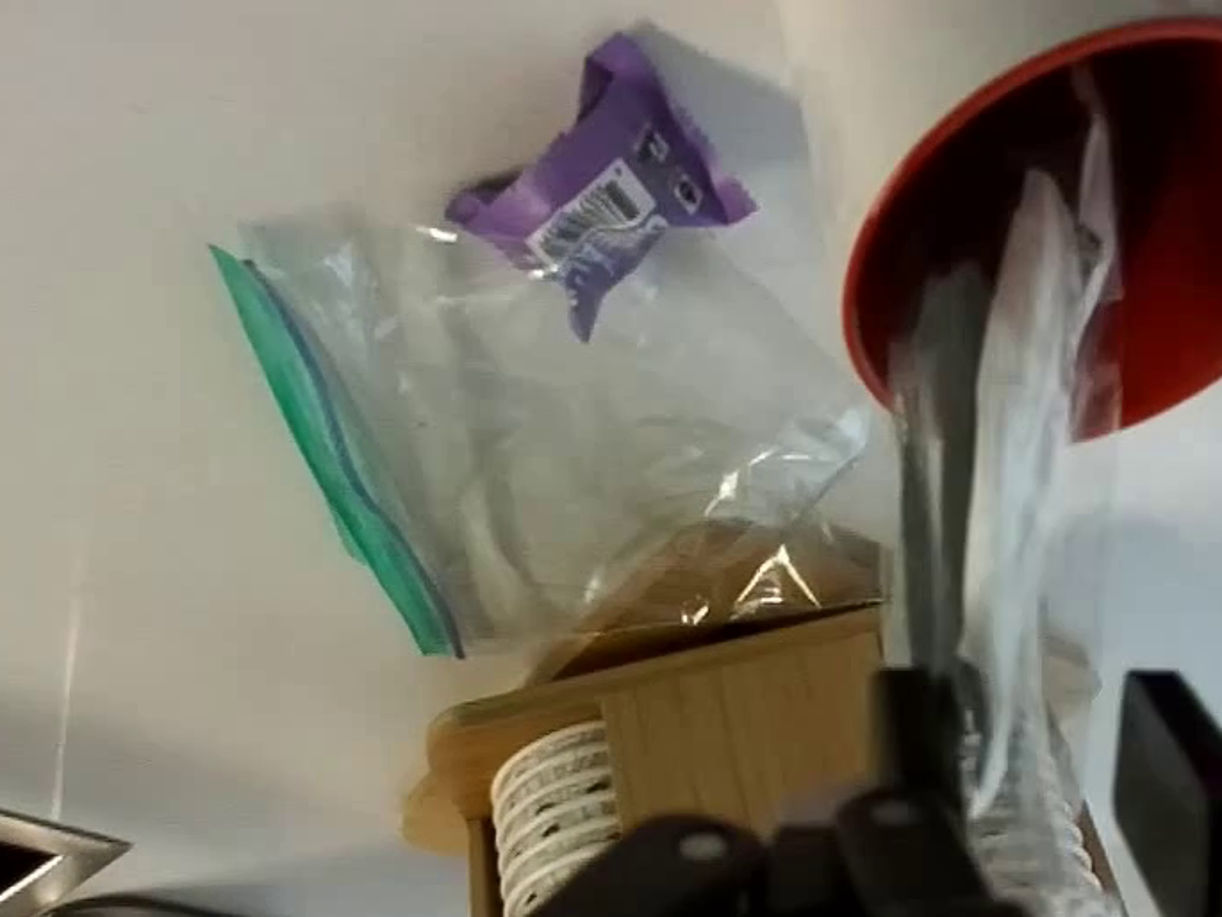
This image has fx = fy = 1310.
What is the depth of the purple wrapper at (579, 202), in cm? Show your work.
Real size: about 5.1 cm
Endpoints: (509, 257), (690, 118)
Apparent size = sqrt((690 - 509)^2 + (257 - 118)^2) = 228 px
Distance from the camera = focal length * real size / apparent size = 1310 * 5.1 / 228 = 29.3 cm
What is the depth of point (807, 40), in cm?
25.4
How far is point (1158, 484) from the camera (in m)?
0.46
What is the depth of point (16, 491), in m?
0.35
